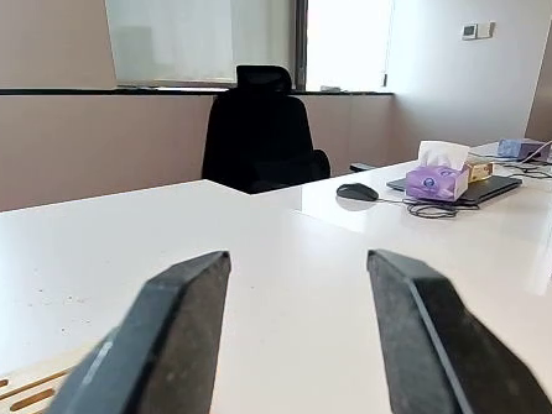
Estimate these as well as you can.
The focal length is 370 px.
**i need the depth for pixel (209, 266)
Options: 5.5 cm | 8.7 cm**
8.7 cm

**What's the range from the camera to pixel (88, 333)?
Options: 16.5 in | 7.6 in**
16.5 in

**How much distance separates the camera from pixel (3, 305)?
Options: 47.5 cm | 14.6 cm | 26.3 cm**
47.5 cm

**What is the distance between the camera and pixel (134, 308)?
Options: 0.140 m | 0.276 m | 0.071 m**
0.071 m

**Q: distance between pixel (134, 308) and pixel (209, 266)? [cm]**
2.0 cm

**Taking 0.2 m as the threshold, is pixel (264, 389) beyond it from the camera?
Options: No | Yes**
Yes

